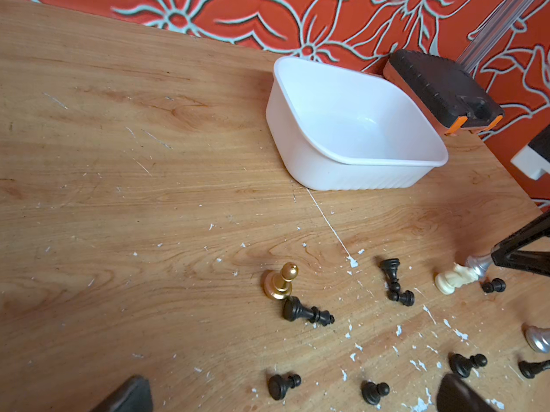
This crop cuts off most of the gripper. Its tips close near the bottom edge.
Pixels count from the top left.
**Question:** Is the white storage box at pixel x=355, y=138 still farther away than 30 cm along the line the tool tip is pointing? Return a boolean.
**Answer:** True

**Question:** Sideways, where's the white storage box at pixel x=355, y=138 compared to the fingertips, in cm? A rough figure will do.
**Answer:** Right by 10 cm

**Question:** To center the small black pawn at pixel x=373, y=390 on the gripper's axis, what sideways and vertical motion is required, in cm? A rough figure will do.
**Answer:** Right by 6 cm, then down by 13 cm

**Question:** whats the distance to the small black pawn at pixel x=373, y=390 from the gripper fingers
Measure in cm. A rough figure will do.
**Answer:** 17 cm

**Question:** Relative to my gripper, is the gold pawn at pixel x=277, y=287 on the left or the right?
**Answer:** Left

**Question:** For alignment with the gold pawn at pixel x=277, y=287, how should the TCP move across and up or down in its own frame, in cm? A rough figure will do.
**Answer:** Left by 1 cm, then down by 7 cm

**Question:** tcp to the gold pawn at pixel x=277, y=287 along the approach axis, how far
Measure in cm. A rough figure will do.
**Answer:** 13 cm

